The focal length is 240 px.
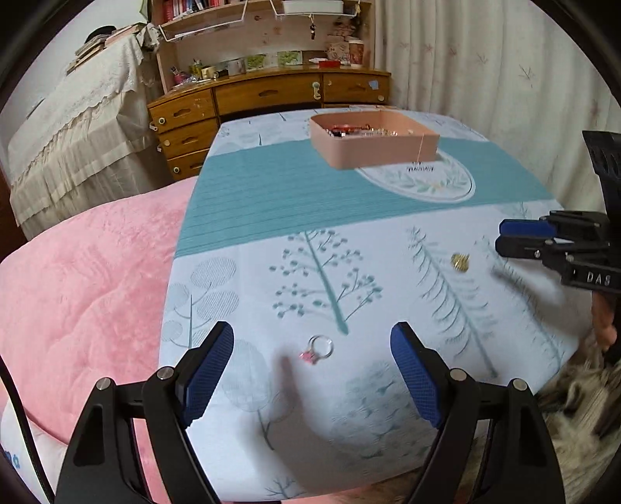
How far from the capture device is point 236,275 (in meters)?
0.198

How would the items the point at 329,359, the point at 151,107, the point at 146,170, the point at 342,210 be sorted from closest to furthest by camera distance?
the point at 329,359 < the point at 342,210 < the point at 151,107 < the point at 146,170

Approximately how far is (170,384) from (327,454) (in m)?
0.104

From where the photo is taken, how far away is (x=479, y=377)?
0.419ft

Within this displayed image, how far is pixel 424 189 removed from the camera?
270 millimetres

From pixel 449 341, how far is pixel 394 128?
38.7cm

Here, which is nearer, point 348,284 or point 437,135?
point 348,284

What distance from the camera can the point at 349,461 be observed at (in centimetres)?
10.5

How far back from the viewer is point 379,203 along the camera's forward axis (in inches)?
9.86

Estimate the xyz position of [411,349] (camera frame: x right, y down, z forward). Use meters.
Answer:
(0.042, 0.036, 0.088)

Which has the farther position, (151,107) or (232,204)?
(151,107)

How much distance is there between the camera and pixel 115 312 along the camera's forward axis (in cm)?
31.4

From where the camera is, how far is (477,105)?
491 millimetres

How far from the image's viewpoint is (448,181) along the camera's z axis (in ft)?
0.933

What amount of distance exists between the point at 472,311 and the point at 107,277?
59.0 centimetres

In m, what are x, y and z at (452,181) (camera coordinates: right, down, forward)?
(0.207, -0.119, 0.285)

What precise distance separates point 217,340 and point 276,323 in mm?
77

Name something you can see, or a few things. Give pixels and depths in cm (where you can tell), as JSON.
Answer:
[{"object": "pink box", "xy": [382, 152], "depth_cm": 29.1}, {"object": "pink blanket", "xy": [85, 278]}, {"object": "patterned cloth", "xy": [350, 272], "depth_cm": 19.5}, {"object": "pink stone", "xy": [319, 347], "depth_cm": 15.6}]
